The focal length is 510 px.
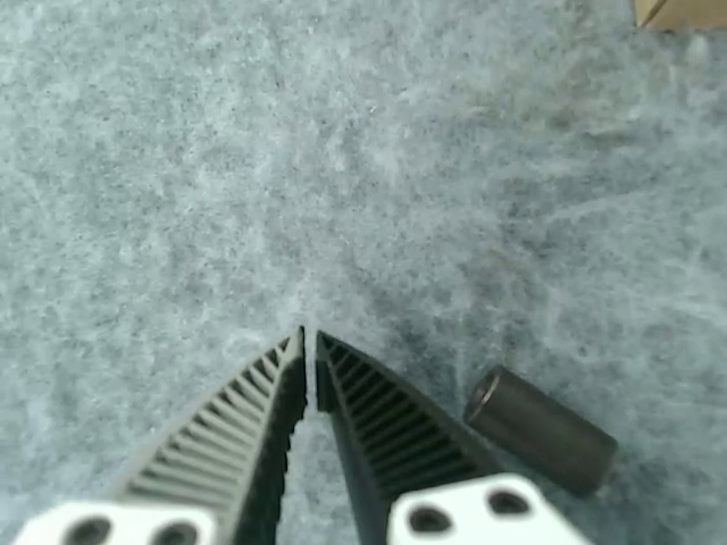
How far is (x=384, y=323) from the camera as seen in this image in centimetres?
14.3

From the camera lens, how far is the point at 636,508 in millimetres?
132

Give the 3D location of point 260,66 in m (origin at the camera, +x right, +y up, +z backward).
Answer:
(-0.031, 0.065, -0.158)

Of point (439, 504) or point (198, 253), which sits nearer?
point (439, 504)

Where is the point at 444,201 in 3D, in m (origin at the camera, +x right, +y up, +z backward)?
(0.024, 0.022, -0.148)

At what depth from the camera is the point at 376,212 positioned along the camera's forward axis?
0.488 ft

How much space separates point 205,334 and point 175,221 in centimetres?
3.5

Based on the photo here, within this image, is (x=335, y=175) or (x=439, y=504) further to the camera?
(x=335, y=175)

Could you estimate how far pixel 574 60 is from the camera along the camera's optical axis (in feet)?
0.49

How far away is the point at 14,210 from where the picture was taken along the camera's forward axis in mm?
158

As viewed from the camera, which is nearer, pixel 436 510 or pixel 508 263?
pixel 436 510

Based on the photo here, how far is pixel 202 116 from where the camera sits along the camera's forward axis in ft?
0.52

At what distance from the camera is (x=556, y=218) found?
0.14m

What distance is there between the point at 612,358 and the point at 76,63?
18.3cm

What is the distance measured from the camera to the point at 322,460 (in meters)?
0.14

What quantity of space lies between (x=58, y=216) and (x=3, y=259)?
0.02m

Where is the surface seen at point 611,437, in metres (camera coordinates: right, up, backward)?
(0.061, -0.039, -0.125)

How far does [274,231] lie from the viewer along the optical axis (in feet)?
0.49

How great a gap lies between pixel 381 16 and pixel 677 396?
5.39 inches

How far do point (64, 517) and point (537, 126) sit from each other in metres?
0.14

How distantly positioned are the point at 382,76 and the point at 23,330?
5.18 inches
